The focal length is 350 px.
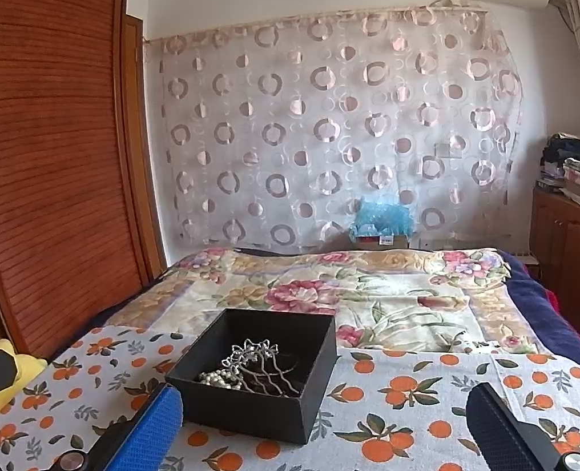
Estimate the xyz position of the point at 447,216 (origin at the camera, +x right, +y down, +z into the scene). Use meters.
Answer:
(0.951, -0.141, 1.998)

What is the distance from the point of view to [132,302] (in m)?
1.135

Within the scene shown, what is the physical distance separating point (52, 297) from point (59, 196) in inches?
12.66

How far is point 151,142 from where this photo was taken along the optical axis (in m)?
2.289

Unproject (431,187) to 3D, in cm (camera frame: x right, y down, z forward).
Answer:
(84.7, -31.1, 200.0)

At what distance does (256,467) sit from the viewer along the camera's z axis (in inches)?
9.32

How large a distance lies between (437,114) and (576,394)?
1949 millimetres

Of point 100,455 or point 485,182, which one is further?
point 485,182

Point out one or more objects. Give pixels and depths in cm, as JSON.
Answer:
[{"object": "comb", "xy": [258, 356], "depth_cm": 34.0}]

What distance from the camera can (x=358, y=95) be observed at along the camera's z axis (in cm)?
196.2

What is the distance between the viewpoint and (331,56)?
75.80 inches

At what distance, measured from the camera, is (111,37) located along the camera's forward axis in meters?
1.141

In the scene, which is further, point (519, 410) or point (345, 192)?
point (345, 192)

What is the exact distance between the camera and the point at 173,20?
2.052 meters

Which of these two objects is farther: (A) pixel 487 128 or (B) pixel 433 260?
(A) pixel 487 128

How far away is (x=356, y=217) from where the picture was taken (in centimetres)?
216.5

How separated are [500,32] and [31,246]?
252.5 centimetres

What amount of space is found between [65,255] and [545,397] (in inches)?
49.46
